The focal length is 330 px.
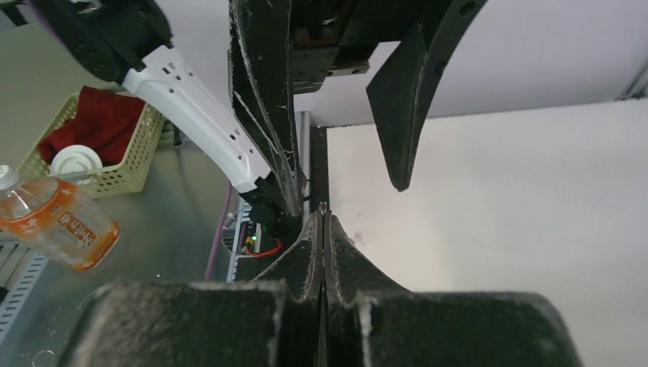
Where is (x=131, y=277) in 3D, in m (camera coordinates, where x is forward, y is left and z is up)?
(0.531, 0.317, -0.152)

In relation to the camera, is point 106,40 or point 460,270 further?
point 460,270

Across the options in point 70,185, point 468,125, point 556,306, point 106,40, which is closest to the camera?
point 106,40

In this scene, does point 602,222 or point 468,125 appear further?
point 468,125

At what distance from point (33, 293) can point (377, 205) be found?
588mm

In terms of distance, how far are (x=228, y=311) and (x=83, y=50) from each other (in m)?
0.412

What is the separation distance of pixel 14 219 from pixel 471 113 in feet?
2.819

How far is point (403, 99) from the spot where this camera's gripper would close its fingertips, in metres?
0.093

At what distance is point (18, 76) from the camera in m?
0.836

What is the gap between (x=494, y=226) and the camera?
0.529 m

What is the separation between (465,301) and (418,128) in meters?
0.174

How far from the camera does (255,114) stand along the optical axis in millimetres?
177

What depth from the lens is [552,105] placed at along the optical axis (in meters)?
0.759

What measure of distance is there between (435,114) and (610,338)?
0.517m

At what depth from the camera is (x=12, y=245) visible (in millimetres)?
605

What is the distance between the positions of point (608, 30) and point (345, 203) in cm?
60.9

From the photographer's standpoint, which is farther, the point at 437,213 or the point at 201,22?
the point at 201,22

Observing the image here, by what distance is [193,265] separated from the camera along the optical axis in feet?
1.754

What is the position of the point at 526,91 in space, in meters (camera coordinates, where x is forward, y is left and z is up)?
(0.726, -0.445, 0.205)

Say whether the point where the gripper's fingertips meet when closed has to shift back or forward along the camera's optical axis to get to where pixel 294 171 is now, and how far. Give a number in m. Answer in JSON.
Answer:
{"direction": "forward", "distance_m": 0.030}

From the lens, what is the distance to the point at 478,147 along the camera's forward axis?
639mm

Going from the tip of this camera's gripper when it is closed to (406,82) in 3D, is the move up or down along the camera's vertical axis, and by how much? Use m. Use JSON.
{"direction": "up", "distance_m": 0.075}

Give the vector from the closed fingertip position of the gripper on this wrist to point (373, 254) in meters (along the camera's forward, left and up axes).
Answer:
(0.371, -0.075, -0.094)

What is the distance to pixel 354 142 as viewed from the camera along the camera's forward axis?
684 millimetres

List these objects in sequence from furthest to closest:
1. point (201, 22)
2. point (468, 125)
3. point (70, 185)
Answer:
point (468, 125) > point (201, 22) > point (70, 185)

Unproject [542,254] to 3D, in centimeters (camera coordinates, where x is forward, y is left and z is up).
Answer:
(49.0, -32.4, -10.7)

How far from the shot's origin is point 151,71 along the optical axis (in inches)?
14.12
